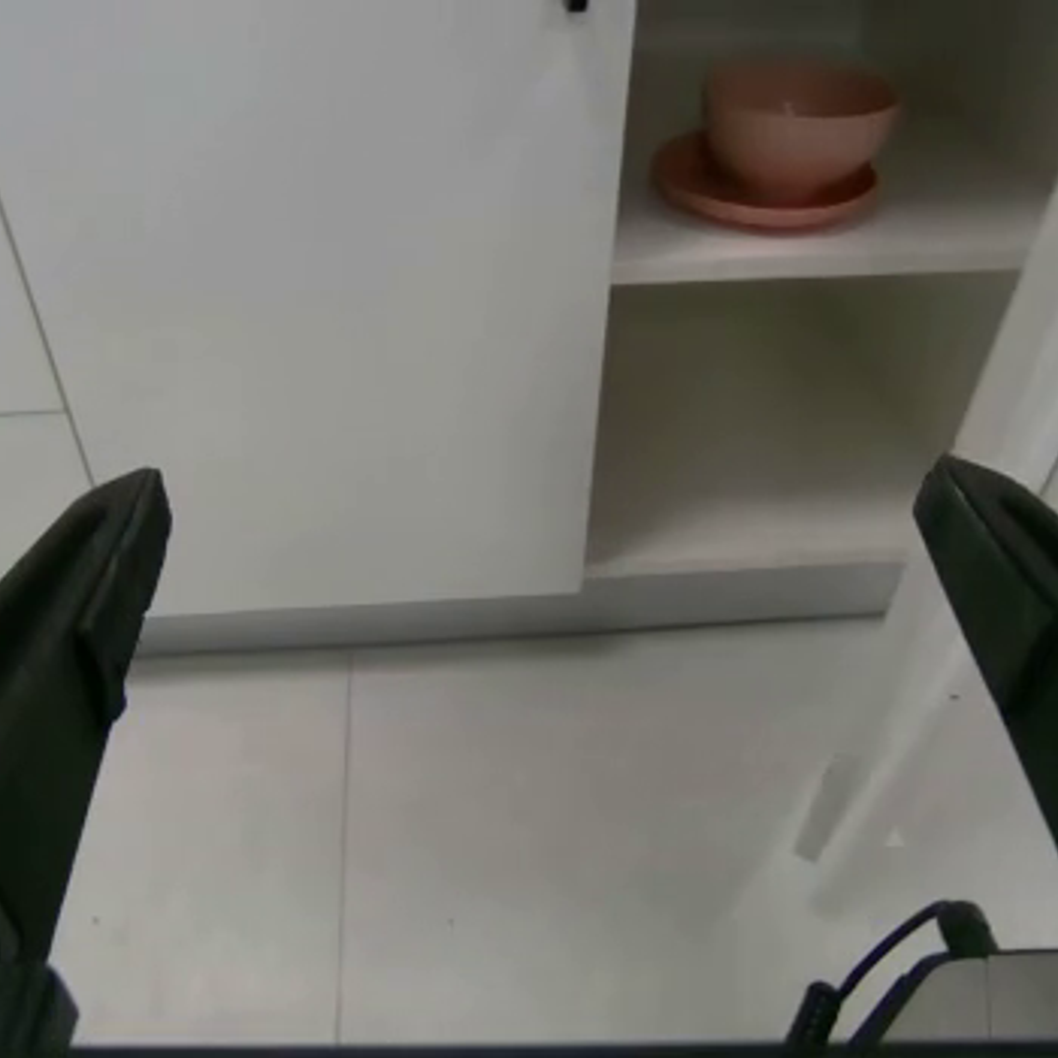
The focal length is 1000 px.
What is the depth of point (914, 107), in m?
0.91
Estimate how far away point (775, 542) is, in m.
0.91
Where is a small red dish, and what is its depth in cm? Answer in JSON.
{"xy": [687, 179], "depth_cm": 75.8}
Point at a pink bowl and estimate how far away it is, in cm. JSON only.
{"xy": [802, 92], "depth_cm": 79.5}
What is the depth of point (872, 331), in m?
1.05
